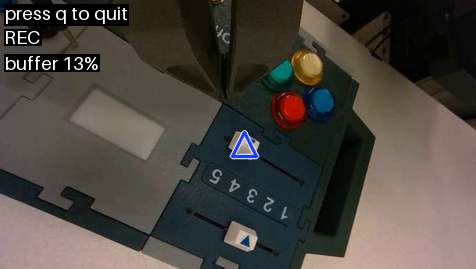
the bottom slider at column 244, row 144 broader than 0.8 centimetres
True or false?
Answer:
true
